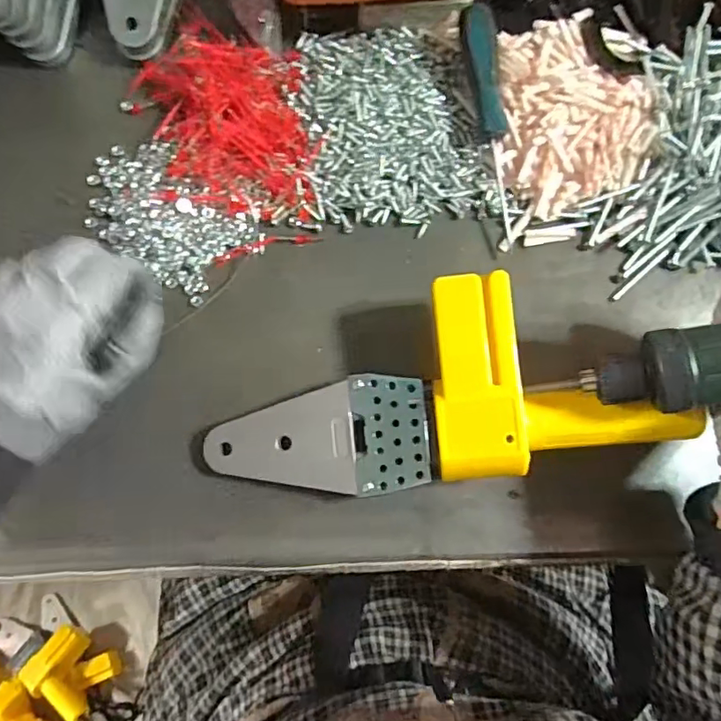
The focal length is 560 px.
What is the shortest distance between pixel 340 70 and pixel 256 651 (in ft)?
1.359

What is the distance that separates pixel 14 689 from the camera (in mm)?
989

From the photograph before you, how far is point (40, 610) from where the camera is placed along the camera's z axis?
109.1cm

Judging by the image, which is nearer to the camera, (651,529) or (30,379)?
(30,379)

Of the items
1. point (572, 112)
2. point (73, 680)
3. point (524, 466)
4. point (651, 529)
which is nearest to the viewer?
point (524, 466)

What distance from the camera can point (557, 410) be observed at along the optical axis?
1.038ft

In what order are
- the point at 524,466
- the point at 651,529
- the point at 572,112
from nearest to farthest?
the point at 524,466 → the point at 572,112 → the point at 651,529

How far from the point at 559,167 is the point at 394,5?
0.509ft

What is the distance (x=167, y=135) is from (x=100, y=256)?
0.142 m

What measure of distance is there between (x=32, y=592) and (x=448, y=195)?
3.757 feet

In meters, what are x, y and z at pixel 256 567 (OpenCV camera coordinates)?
(-0.064, 0.127, 0.346)

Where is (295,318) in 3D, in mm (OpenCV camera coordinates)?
(-42, -27, 367)

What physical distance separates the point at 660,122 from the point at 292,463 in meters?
0.325

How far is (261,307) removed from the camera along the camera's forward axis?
0.366 metres

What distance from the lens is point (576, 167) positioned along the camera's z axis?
37.3 cm

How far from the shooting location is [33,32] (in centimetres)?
37.3

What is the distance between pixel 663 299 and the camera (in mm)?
374

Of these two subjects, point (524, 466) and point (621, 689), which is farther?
point (621, 689)

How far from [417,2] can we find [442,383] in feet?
0.871

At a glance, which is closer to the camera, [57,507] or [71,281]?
[71,281]

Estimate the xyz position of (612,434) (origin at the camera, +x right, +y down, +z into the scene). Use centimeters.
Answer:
(13.6, 4.0, 30.4)

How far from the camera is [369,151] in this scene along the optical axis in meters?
0.375

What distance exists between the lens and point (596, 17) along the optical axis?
39.6 centimetres
